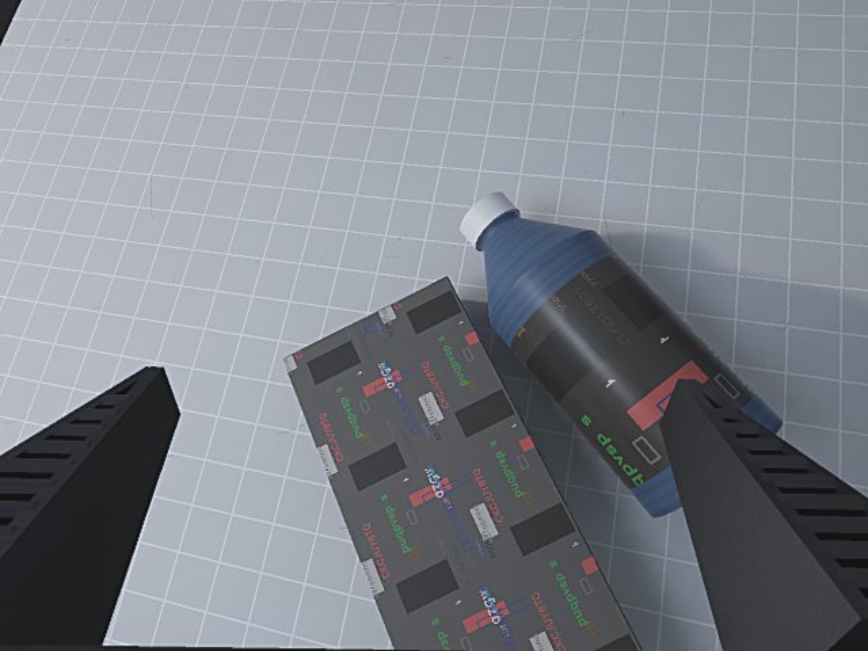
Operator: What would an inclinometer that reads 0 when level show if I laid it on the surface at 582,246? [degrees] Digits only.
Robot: 28
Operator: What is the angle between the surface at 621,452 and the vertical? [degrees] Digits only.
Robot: 31
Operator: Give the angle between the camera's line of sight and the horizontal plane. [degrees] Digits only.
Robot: 71
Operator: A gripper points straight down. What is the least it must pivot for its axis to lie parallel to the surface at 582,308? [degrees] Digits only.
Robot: 82
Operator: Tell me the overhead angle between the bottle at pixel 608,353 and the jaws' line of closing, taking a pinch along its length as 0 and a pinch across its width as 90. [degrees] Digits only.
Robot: 52
